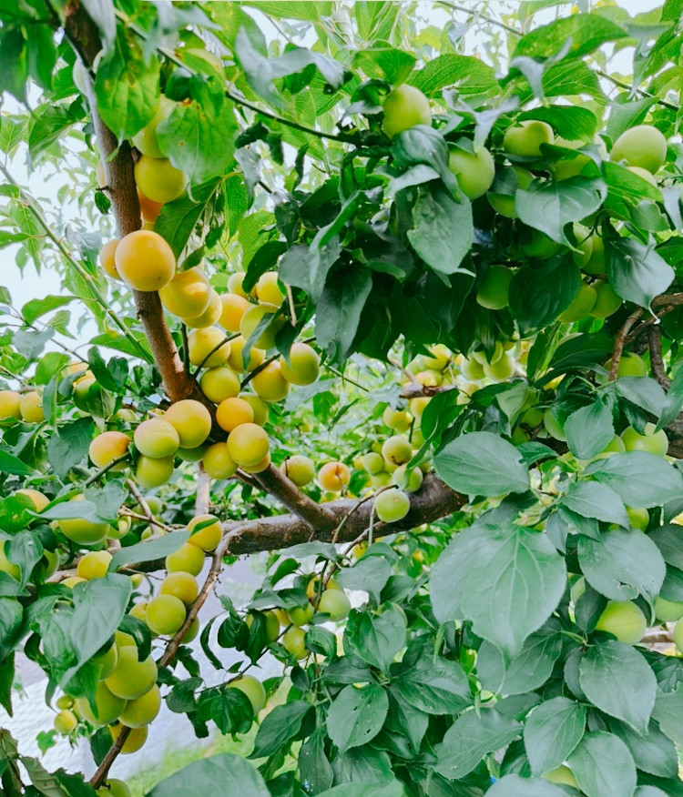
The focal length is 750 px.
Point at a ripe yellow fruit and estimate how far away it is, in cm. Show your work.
Position in the image: (145, 260)
Opposite edges: (126, 236), (164, 285)
Apparent size = √((164 - 126)² + (285 - 236)²) = 62 px
Actual size ≈ 4.4 cm
Distance = focal length · actual size / apparent size = 750 · 4.4 / 62 = 53.2 cm
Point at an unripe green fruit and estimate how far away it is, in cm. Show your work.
Position in the image: (640, 147)
Opposite edges: (613, 146), (666, 149)
Apparent size = √((666 - 613)² + (149 - 146)²) = 53 px
Actual size ≈ 3.5 cm
Distance = focal length · actual size / apparent size = 750 · 3.5 / 53 = 49.5 cm
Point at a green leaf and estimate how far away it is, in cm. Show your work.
Position in the image: (499, 583)
Opposite edges: (430, 581), (565, 585)
Apparent size = √((565 - 430)² + (585 - 581)²) = 135 px
Actual size ≈ 7.3 cm
Distance = focal length · actual size / apparent size = 750 · 7.3 / 135 = 40.6 cm
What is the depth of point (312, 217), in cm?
50.9
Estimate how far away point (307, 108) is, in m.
0.512
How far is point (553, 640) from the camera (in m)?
0.476
